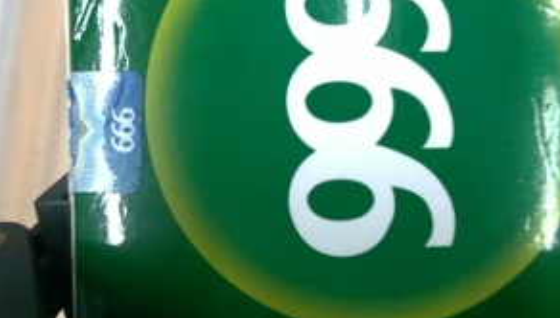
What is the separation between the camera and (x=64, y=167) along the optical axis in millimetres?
302

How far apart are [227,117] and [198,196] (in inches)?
0.53

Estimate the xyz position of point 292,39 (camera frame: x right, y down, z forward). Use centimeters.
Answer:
(0.2, -1.9, 6.6)

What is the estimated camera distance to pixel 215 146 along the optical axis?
0.222 ft

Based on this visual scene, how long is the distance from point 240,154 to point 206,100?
0.034ft

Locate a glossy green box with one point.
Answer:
(353, 135)

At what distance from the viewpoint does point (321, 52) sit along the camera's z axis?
66 millimetres

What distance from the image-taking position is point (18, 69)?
31.7 cm

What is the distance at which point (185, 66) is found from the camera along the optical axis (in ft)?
0.223

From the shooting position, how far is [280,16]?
6.6 centimetres

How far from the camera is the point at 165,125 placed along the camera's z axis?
6.8cm

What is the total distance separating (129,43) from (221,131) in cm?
2.1

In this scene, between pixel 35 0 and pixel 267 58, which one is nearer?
pixel 267 58

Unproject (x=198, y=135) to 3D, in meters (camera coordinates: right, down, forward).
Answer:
(-0.013, -0.004, 0.068)

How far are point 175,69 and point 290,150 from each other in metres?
0.023

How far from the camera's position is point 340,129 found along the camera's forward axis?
0.066m

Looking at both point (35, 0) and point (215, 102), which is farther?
point (35, 0)
